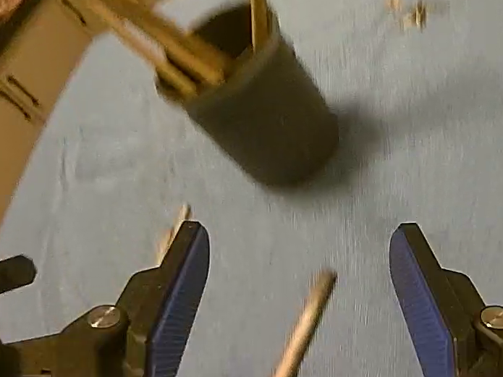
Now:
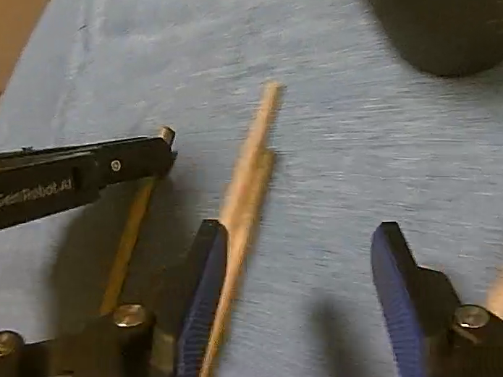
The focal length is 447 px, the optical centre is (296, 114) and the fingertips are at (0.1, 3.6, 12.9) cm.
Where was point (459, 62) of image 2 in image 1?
[286, 178]
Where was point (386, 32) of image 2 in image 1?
[241, 166]
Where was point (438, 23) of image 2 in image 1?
[261, 158]
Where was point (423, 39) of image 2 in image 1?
[262, 168]
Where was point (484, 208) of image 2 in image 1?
[302, 267]
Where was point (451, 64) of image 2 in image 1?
[283, 180]
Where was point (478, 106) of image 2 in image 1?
[300, 204]
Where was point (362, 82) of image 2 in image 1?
[236, 197]
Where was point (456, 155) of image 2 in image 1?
[288, 236]
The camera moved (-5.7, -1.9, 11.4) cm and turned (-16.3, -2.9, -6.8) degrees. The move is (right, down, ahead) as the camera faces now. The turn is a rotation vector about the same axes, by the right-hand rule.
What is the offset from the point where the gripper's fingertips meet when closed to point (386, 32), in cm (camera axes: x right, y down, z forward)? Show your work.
In image 1: (241, 166)
Lens distortion: small
Corrected for the turn = (241, 166) rotated by (16.3, 2.9, 6.8) degrees = (265, 33)
Shift in x = 265 - 386 = -121 px
Pixels from centre = 265 - 296 = -31 px
Depth = (focal length * move right - pixels from centre * move ahead) / shift = (447 * (-5.7) - (-31) * 11.4) / (-121) = (-2547.9 - (-353.4)) / (-121) = -2194.5 / (-121) = 18.1 cm
Right of the camera: about 3.8 cm
Down from the camera: about -3.5 cm
Offset = (right, down, depth) - fingertips = (3.8, -3.5, 18.1) - (0.1, 3.6, 12.9) = (3.7, -7.1, 5.2) cm
Between the fingers? no
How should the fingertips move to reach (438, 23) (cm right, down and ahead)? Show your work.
In image 1: (261, 158)
Lens distortion: small
Corrected for the turn = (261, 158) rotated by (16.3, 2.9, 6.8) degrees = (286, 27)
Shift in x = 286 - 438 = -152 px
Pixels from centre = 286 - 296 = -10 px
Depth = (focal length * move right - pixels from centre * move ahead) / shift = (447 * (-5.7) - (-10) * 11.4) / (-152) = (-2547.9 - (-114)) / (-152) = -2433.9 / (-152) = 16.0 cm
Right of the camera: about 5.4 cm
Down from the camera: about -3.5 cm
Offset = (right, down, depth) - fingertips = (5.4, -3.5, 16.0) - (0.1, 3.6, 12.9) = (5.3, -7.1, 3.1) cm
Between the fingers? no
